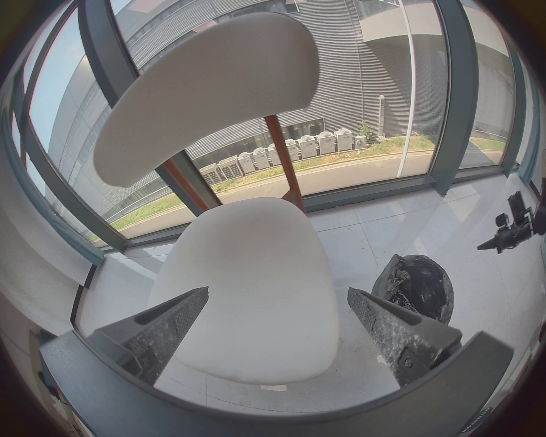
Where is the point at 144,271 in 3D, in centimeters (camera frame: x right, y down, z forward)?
(-106.8, 44.3, 94.7)

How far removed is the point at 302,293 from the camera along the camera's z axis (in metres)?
0.20

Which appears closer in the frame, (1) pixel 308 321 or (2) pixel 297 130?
(1) pixel 308 321

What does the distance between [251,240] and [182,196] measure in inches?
22.05

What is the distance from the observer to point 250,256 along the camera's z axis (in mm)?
262

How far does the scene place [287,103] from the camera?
173 millimetres

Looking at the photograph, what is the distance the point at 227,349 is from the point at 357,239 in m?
0.70

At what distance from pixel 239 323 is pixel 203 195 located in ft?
2.34

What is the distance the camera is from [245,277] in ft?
0.78

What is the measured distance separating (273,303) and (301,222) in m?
0.16

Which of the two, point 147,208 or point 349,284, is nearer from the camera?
point 349,284

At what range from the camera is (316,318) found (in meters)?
0.17

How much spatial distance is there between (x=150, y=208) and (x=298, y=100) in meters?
1.24

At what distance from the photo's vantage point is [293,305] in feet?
0.62

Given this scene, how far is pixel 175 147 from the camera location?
0.27 metres

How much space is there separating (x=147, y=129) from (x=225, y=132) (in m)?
0.46

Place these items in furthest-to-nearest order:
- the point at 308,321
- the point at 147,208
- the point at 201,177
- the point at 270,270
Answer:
the point at 147,208
the point at 201,177
the point at 270,270
the point at 308,321

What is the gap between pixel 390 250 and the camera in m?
0.57

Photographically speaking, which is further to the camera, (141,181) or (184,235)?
(141,181)

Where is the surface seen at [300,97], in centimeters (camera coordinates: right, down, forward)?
(3.6, -15.9, 15.8)

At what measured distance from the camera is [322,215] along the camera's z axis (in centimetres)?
81.1

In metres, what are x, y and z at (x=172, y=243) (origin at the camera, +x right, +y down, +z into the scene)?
(-0.814, 0.199, 1.050)

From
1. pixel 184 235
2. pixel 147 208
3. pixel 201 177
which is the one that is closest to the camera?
pixel 184 235
